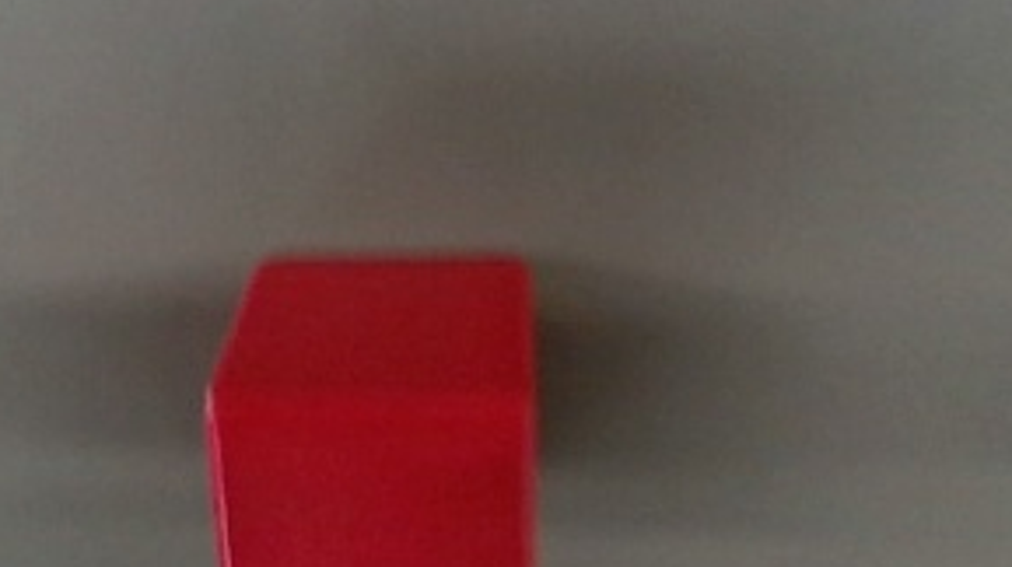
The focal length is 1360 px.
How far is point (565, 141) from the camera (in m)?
0.225
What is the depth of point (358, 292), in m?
0.226
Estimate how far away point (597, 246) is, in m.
0.233
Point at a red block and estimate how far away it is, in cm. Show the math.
Location: (372, 414)
Endpoints: (211, 458), (534, 458)
Apparent size = 534 - 211 = 323 px
True size ~ 4.5 cm
Depth = focal length * true size / apparent size = 1360 * 4.5 / 323 = 18.9 cm
